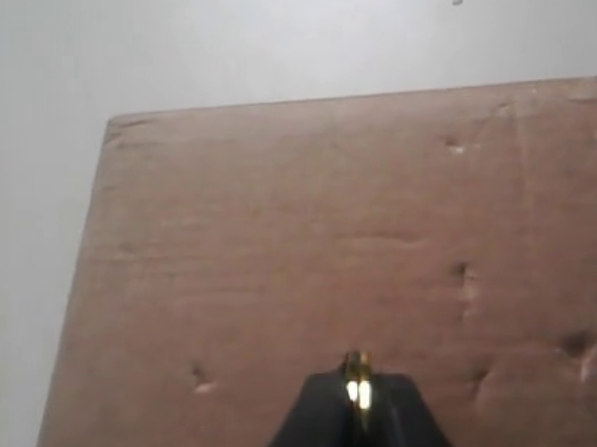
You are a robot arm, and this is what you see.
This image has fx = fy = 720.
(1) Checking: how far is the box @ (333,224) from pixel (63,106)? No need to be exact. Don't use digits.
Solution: twenty-four centimetres
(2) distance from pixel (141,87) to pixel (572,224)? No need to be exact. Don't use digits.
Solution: twenty-five centimetres
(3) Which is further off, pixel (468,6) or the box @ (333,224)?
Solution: pixel (468,6)
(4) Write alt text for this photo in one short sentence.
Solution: A robot gripper's dark, blurry tip with a shiny gold part hovers over dented brown cardboard on a pale surface.
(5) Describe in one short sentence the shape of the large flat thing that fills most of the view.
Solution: It is flat with straight edges and looks rectangular, though only part of it is in view.
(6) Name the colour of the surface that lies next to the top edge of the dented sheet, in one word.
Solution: White
